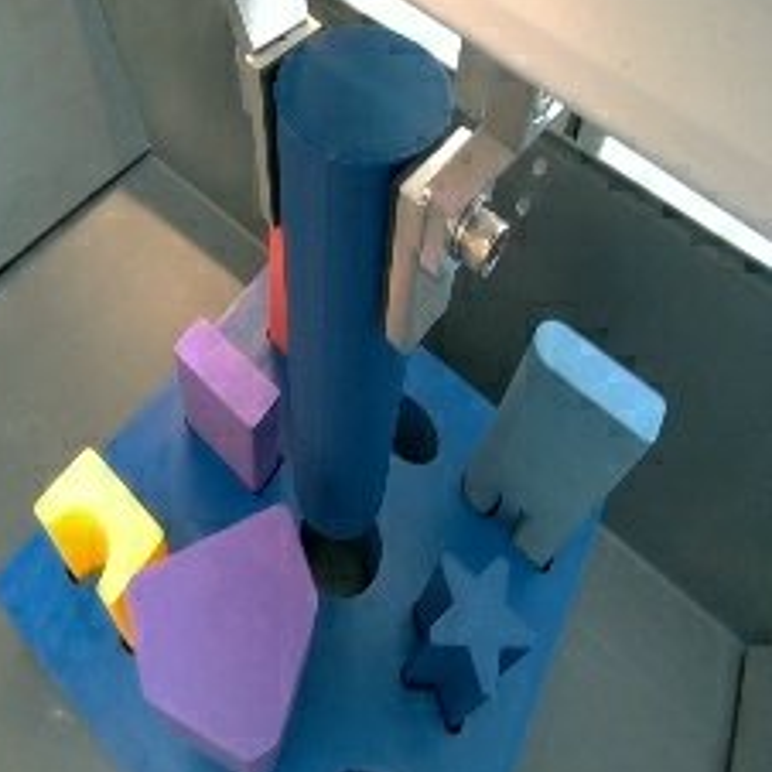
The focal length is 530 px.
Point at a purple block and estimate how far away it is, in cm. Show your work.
Pixel: (223, 626)
Edges: (141, 682), (313, 628)
Apparent size = √((313 - 141)² + (682 - 628)²) = 180 px
Real size ≈ 4.9 cm
Distance from the camera = focal length × real size / apparent size = 530 × 4.9 / 180 = 14.4 cm
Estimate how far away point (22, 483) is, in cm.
32.4
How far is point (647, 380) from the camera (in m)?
0.300
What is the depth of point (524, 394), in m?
0.226
